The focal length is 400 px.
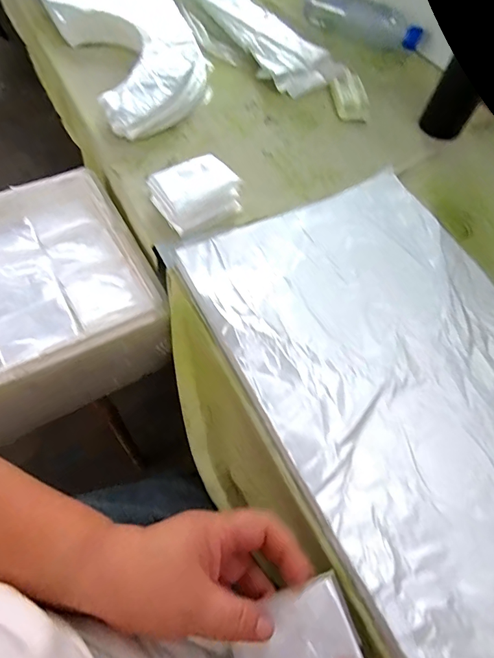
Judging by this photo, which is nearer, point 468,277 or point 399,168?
point 468,277

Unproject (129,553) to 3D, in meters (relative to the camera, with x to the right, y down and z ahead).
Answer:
(-0.073, 0.140, 0.248)

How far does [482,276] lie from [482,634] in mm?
334

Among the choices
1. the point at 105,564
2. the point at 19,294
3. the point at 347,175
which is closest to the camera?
the point at 105,564

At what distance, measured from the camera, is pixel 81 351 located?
1.443 feet

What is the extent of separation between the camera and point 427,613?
0.292m

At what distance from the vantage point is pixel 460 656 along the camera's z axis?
0.283 metres

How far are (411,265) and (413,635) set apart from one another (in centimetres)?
33.5

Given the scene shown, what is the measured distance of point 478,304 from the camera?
0.424 m

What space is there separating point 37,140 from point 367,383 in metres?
1.679

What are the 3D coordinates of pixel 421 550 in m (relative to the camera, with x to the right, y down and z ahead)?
(0.137, 0.175, 0.314)

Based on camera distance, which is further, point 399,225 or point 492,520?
point 399,225

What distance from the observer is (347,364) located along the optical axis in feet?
1.246

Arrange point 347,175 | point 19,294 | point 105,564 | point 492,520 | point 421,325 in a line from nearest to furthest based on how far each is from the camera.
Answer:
point 105,564 → point 492,520 → point 421,325 → point 19,294 → point 347,175

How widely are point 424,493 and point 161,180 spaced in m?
0.412

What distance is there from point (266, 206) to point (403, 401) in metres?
0.277

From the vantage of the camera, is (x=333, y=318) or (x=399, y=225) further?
(x=399, y=225)

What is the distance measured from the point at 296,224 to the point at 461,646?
0.399 meters

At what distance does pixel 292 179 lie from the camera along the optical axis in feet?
1.686

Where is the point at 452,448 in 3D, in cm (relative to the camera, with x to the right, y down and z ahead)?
(18.1, 10.5, 35.1)

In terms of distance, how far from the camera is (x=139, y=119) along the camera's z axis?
0.515 meters

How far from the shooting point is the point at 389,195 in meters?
0.497

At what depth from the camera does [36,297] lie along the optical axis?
0.475m
